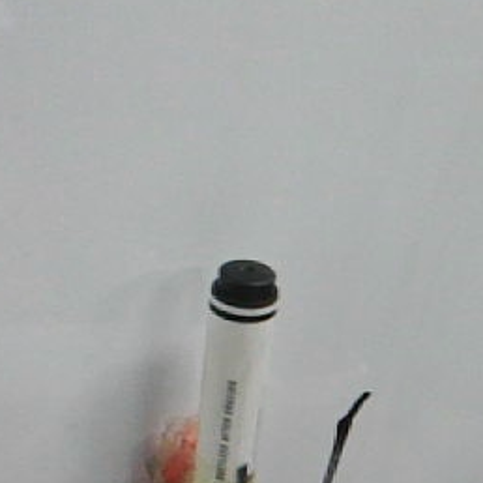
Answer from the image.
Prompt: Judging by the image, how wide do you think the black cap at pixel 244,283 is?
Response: Maybe 0.014 metres.

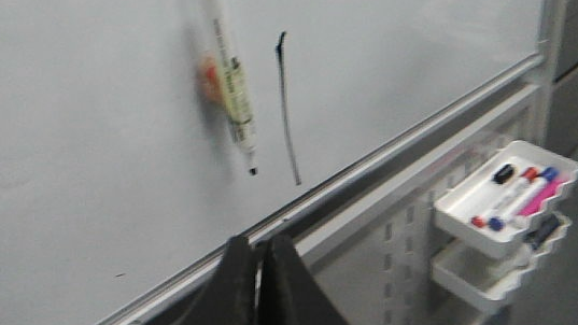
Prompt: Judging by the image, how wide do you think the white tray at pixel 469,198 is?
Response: Maybe 0.099 metres.

